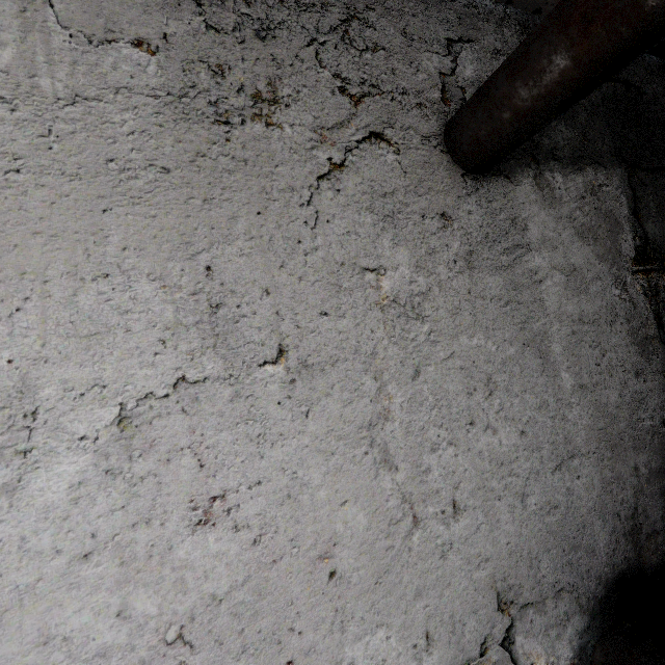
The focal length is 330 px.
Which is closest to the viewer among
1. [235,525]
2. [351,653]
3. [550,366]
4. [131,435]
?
[131,435]

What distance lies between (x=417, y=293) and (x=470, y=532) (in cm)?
185

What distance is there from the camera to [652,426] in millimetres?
3473

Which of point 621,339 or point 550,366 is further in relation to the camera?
point 621,339

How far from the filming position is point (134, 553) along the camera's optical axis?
5.70 ft

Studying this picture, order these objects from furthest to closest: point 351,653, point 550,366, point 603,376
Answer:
point 603,376, point 550,366, point 351,653

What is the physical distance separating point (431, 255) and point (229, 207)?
161 centimetres

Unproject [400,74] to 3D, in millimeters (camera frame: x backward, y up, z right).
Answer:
(-2910, 2260, 596)

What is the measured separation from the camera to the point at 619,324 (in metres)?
3.53

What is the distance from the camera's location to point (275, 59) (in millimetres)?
2477

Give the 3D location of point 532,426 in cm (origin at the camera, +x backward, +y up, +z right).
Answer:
(-287, -81, 173)

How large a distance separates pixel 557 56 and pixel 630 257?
2.75m

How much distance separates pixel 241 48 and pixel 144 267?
1.77 meters

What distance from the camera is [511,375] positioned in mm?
2867

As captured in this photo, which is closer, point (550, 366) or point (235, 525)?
point (235, 525)

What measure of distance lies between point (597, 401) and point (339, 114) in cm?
352

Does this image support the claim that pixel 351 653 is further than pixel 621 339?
No

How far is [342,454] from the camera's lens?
2219 mm

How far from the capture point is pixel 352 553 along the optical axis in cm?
215

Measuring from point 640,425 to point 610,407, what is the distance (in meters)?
0.49

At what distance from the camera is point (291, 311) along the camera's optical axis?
224 centimetres

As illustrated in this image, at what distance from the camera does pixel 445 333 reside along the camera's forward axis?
8.78 feet

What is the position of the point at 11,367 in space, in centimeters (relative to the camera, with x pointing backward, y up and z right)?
(-167, -17, -161)
